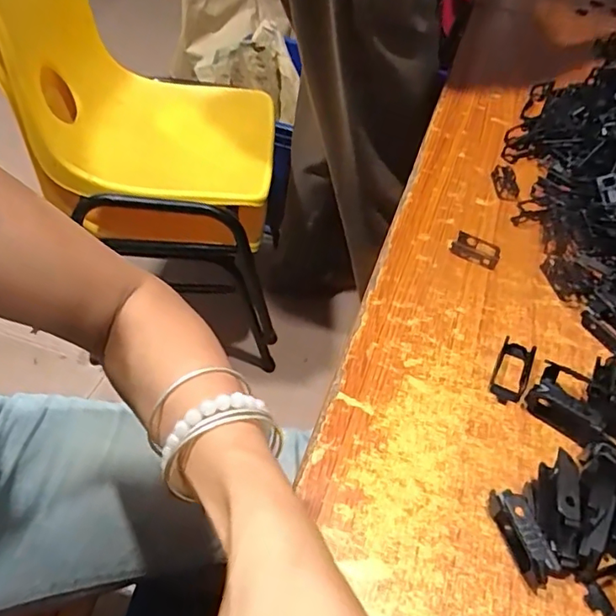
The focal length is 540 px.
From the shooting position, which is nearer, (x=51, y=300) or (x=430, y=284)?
(x=51, y=300)

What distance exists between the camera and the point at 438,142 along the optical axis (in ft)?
1.90

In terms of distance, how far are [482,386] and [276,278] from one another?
0.84 metres

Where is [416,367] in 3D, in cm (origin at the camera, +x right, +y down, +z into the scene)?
(7.7, 4.2, 38.3)

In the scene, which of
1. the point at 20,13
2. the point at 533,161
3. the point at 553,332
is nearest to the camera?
the point at 553,332

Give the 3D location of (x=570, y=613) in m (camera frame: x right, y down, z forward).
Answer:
(0.138, 0.161, 0.283)

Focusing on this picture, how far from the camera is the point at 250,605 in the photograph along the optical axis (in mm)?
177

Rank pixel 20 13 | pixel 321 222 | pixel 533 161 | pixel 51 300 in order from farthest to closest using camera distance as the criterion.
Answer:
pixel 321 222 → pixel 20 13 → pixel 533 161 → pixel 51 300

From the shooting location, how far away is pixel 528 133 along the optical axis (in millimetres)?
572

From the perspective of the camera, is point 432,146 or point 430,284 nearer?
point 430,284

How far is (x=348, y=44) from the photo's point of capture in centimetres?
63.2

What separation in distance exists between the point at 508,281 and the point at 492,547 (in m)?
0.22

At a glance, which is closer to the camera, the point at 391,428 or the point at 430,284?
the point at 391,428

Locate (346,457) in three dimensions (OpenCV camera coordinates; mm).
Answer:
(24, 93, 334)

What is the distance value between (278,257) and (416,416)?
842 millimetres

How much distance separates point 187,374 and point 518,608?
21.3cm

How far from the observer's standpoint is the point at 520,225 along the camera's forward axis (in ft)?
1.61

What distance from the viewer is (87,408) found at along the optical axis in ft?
1.54

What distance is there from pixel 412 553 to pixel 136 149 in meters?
0.75

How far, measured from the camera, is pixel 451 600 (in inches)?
11.20

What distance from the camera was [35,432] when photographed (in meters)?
0.43

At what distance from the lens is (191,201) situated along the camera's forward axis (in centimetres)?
79.8

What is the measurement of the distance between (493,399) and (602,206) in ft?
0.71
